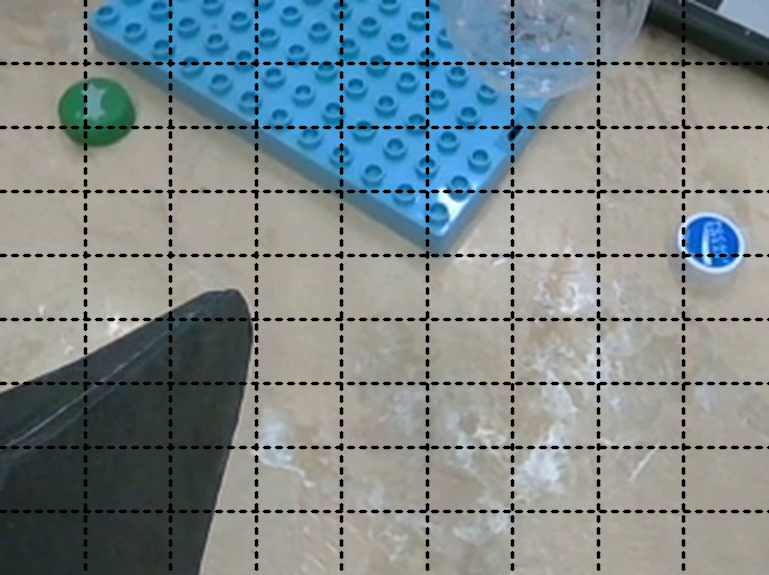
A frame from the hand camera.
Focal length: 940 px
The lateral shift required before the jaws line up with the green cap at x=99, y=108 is 17.8 cm to the left.
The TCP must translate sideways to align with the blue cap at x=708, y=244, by 7.8 cm to the right.
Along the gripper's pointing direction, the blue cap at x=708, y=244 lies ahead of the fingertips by 15.7 cm.
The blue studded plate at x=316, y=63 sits 28.5 cm from the gripper's fingertips.
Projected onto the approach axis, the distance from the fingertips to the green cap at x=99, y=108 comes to 19.9 cm.
